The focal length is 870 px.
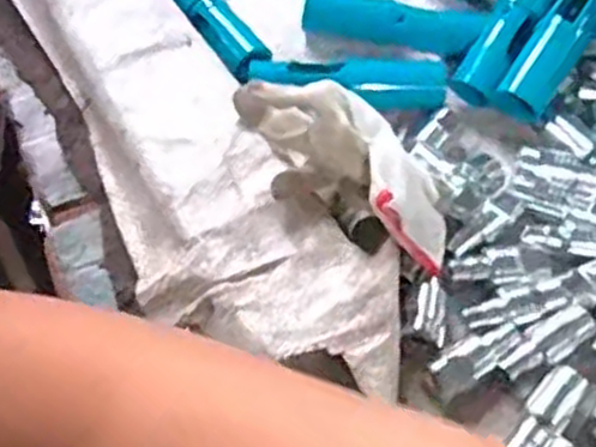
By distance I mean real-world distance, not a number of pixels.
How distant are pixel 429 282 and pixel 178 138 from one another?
157mm

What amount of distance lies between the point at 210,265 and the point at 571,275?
189 millimetres

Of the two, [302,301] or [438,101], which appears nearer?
[302,301]

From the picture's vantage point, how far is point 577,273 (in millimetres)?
477

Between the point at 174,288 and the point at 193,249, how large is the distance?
2.2 centimetres

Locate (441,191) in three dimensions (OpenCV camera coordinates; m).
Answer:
(0.077, -0.019, 0.486)

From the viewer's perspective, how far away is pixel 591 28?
0.546m

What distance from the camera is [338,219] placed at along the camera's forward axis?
468 millimetres

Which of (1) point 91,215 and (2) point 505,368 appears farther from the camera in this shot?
(1) point 91,215

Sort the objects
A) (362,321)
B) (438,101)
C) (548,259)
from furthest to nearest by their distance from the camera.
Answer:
(438,101) > (548,259) > (362,321)

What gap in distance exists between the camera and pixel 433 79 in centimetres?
54.3

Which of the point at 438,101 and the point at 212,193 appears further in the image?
the point at 438,101

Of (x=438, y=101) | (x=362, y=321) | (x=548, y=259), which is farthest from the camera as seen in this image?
(x=438, y=101)

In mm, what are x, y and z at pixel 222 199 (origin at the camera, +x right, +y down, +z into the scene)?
(-41, -13, 464)

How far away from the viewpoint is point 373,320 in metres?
0.430

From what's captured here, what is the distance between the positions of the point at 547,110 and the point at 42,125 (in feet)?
1.036

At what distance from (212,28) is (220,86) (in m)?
0.074

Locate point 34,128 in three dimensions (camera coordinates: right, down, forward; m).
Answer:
(-0.172, -0.061, 0.546)

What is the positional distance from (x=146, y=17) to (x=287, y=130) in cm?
13.7

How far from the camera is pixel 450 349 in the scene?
44.4 centimetres

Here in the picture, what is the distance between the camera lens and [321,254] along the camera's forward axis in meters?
0.448

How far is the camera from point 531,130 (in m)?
0.537

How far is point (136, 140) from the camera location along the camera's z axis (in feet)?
1.599
